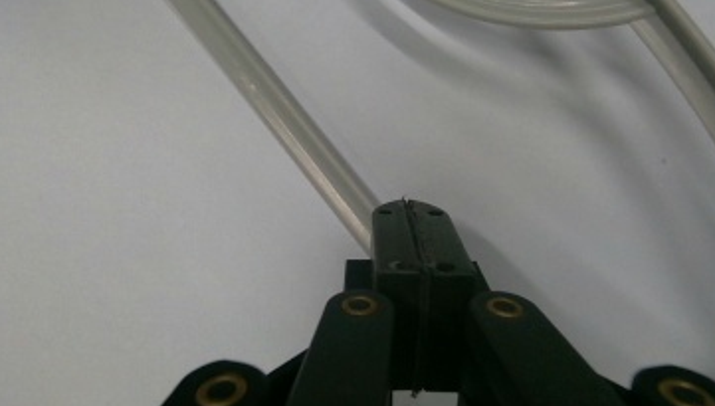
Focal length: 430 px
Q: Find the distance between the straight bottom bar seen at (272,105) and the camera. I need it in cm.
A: Somewhere near 13.1 cm.
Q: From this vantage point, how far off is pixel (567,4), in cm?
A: 11.7 cm from the camera.
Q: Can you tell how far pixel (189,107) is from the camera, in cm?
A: Depth: 13.2 cm.
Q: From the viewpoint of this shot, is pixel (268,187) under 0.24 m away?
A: Yes
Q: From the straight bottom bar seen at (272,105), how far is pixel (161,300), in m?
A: Around 0.063 m.
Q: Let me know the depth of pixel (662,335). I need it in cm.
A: Close to 10.7 cm.
